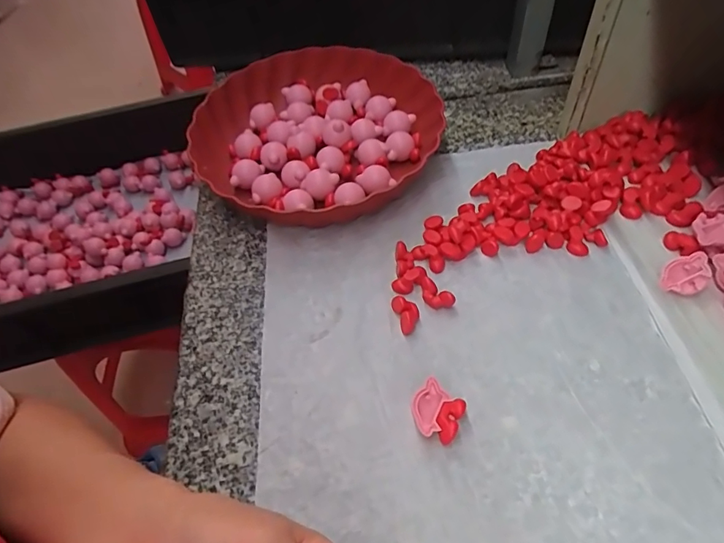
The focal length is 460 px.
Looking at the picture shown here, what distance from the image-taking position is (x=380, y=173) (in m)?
0.44

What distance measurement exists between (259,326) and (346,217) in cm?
12.0

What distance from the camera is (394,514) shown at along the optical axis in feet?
0.93

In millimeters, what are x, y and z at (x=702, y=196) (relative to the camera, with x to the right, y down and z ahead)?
(287, -63, 390)

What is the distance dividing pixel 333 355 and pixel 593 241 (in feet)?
0.79

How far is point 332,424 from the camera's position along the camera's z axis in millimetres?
319

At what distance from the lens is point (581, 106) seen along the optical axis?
43.2 centimetres

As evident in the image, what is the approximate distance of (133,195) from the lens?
82.7 centimetres

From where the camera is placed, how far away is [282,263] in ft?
1.34

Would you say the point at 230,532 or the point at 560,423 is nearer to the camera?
the point at 230,532

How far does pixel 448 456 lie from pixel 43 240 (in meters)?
0.76

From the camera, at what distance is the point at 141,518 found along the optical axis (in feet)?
0.68

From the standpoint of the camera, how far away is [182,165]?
0.87m

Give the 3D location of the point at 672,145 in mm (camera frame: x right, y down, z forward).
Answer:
(279, -113, 415)

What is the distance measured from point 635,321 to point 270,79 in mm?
418

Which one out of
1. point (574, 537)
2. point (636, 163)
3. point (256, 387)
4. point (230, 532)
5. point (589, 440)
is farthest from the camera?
point (636, 163)

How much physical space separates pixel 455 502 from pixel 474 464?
0.03m

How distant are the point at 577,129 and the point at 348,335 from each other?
30.4 cm

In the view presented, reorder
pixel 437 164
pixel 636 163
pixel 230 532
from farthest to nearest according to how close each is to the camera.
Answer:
pixel 437 164 → pixel 636 163 → pixel 230 532

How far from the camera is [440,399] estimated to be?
0.31 metres

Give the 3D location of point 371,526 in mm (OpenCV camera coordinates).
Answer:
(6, 155, 281)

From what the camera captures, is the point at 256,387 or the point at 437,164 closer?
the point at 256,387

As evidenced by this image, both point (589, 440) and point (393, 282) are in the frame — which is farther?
point (393, 282)
